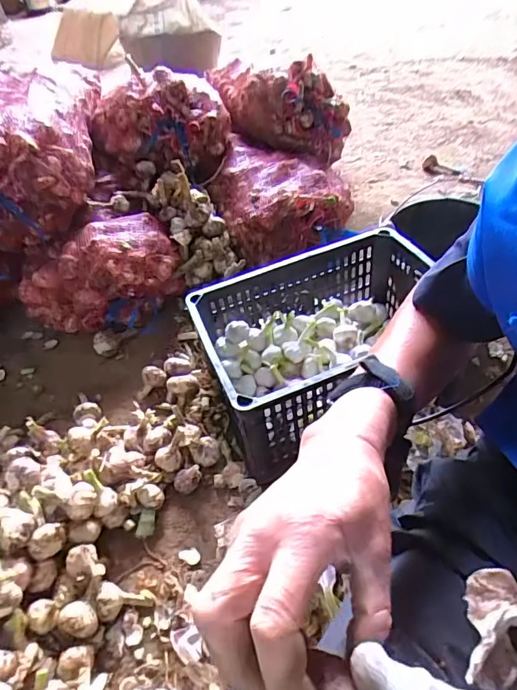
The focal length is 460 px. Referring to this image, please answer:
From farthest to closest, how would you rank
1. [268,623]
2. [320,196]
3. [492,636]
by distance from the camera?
[320,196]
[492,636]
[268,623]

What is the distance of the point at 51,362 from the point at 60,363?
0.074ft

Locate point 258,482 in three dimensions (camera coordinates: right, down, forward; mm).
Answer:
(1, 242, 810)

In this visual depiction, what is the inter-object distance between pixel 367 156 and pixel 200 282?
0.88 metres

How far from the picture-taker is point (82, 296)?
40.30 inches

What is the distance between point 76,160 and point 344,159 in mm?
924

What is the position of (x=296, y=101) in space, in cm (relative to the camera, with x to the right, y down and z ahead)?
(10.3, -66.6, 125.9)

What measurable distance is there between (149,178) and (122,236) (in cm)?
26.6

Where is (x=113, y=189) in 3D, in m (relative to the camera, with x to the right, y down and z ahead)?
(-0.361, -0.387, 1.142)

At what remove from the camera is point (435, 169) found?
153.6cm

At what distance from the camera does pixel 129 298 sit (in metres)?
1.05

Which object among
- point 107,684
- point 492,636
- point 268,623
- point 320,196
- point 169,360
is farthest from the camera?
point 320,196

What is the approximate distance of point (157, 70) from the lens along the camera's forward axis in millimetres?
1109

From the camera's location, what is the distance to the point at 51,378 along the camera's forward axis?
1.03 meters

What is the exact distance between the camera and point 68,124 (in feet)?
3.33

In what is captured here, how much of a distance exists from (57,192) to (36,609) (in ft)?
2.56

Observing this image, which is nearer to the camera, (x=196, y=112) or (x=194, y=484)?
(x=194, y=484)

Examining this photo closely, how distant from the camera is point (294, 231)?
3.753 feet

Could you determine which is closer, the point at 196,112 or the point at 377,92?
the point at 196,112

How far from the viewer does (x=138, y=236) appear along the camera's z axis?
3.373 feet

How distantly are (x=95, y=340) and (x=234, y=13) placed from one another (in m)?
1.92

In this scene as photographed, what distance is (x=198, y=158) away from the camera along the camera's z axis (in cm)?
120.5

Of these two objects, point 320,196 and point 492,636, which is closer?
point 492,636
